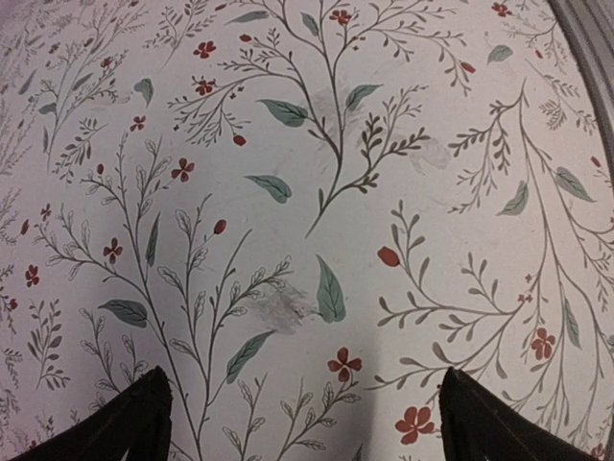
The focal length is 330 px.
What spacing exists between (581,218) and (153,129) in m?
0.263

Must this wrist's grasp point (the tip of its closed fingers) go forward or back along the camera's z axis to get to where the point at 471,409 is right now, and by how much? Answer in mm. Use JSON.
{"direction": "back", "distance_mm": 23}

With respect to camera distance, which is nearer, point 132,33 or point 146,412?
point 146,412

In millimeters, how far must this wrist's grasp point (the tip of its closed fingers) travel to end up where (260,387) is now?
57

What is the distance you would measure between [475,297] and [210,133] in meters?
0.166

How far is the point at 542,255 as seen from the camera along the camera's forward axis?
5.53 inches

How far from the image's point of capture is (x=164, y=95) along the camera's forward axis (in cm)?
19.0

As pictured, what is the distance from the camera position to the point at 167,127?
0.183 metres

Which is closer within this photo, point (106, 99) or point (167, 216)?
point (167, 216)

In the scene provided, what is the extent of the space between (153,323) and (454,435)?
14.6cm

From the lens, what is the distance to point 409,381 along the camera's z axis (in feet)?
0.441

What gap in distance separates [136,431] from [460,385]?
0.093m

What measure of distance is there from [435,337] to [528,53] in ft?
0.664

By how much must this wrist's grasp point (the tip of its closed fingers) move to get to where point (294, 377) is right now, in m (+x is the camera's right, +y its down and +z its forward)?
(-0.005, 0.018, 0.047)

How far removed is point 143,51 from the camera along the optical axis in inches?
8.10

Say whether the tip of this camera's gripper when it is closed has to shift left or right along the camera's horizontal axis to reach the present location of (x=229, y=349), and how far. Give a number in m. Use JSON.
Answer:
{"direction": "left", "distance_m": 0.036}

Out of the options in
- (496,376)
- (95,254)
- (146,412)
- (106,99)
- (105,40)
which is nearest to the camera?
(146,412)

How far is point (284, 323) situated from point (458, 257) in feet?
0.291

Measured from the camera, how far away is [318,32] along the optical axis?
19.0 cm

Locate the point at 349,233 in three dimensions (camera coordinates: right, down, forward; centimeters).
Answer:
(2.2, 0.4, 15.5)

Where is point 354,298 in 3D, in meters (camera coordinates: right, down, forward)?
(0.023, 0.033, 0.147)

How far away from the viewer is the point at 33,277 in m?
0.169

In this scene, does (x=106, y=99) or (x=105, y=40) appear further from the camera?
(x=105, y=40)

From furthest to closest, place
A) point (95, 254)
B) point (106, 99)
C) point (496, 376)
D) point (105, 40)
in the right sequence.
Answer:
point (105, 40) → point (106, 99) → point (95, 254) → point (496, 376)

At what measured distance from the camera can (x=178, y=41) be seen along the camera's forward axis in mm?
203

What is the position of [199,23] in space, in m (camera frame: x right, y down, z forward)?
(-0.079, -0.152, 0.206)

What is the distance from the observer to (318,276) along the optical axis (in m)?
0.151
